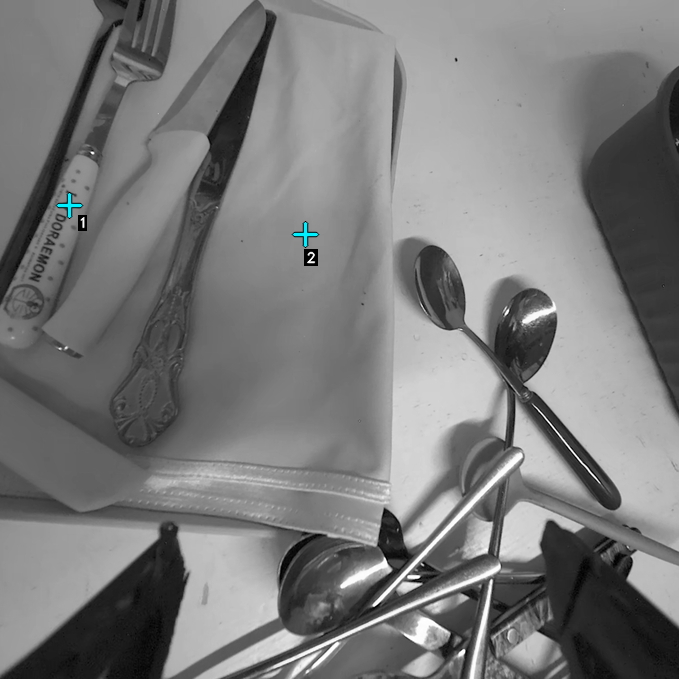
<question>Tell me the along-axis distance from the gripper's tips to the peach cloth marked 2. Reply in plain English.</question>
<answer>About 139 millimeters, forward only.</answer>
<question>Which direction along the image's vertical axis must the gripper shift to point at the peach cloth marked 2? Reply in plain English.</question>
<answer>It's up.</answer>
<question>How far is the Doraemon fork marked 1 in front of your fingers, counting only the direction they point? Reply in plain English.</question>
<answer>108 millimeters along the approach axis.</answer>
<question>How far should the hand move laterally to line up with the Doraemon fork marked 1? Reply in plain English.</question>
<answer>127 millimeters to the left, more or less.</answer>
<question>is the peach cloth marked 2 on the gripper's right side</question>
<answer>no</answer>
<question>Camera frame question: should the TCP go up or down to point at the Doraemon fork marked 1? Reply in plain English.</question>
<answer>Up, as the camera sees it.</answer>
